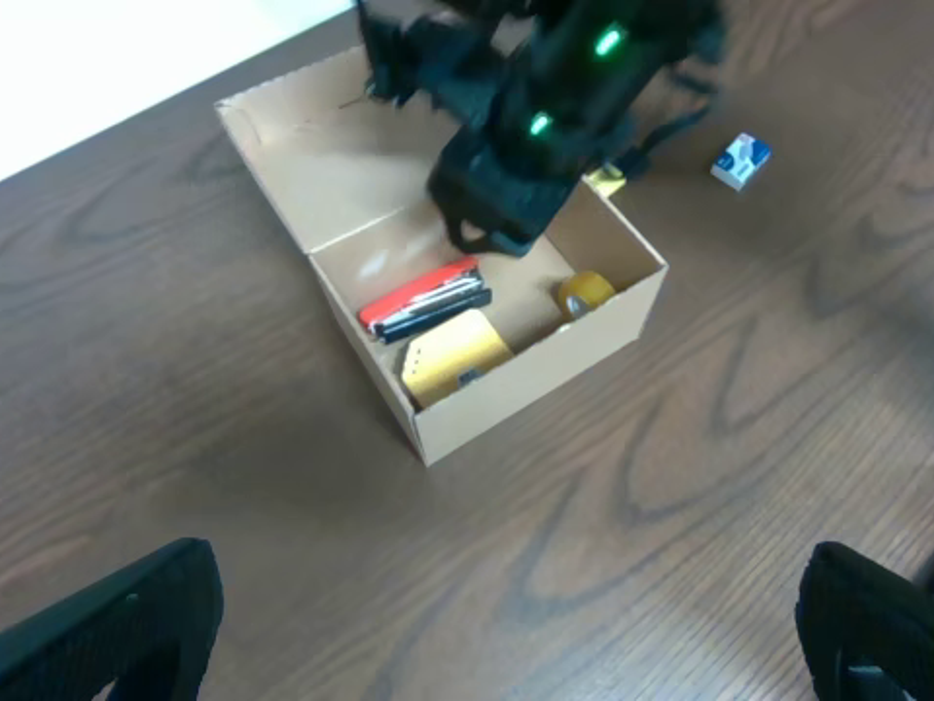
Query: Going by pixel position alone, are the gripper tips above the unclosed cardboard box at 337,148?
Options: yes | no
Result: no
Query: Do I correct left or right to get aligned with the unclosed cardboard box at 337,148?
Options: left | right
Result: left
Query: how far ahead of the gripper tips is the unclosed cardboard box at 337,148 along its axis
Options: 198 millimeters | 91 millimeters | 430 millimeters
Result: 430 millimeters
